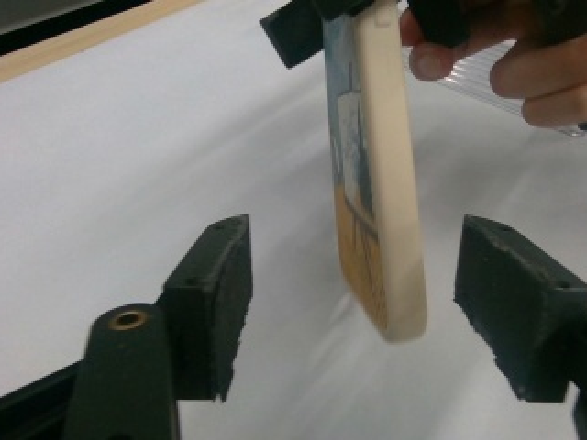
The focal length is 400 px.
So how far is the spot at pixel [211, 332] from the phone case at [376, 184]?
6.2 cm
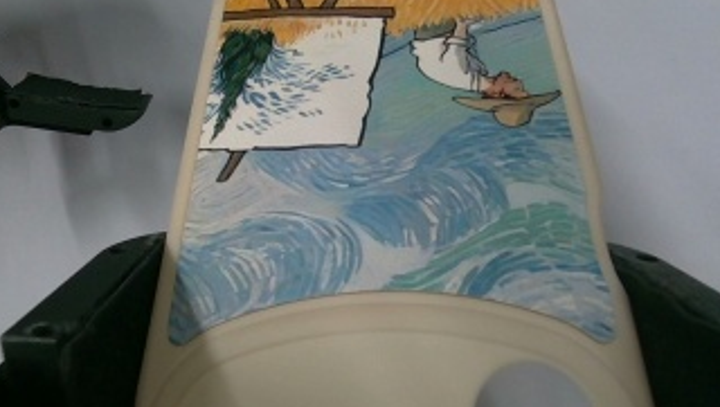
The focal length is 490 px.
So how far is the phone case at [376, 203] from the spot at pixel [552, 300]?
3.0 cm
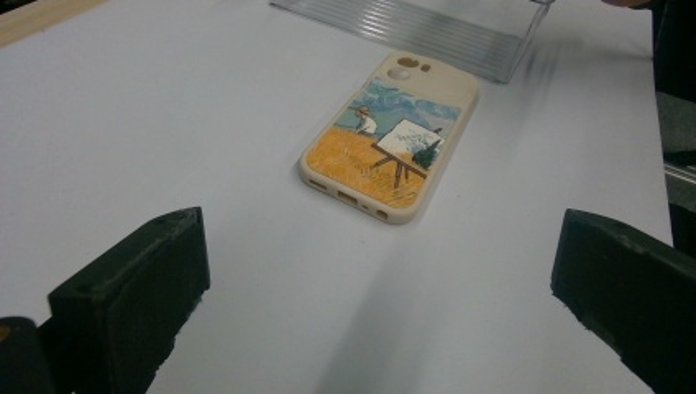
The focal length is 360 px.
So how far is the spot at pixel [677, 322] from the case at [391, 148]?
18.4 cm
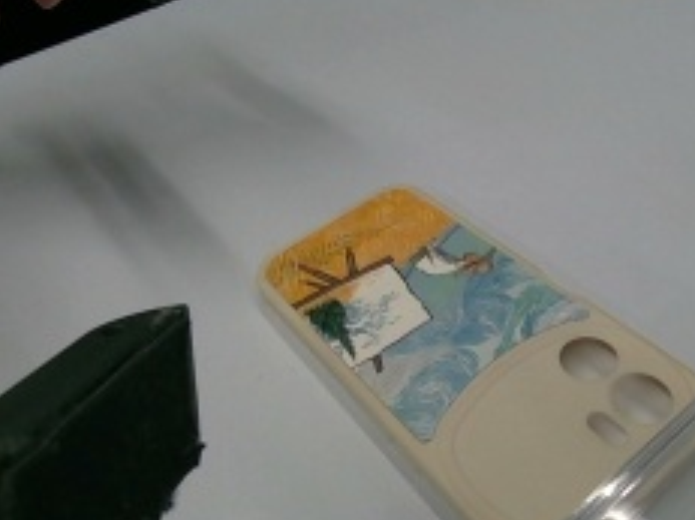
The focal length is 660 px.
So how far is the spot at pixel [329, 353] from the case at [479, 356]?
5.2 cm
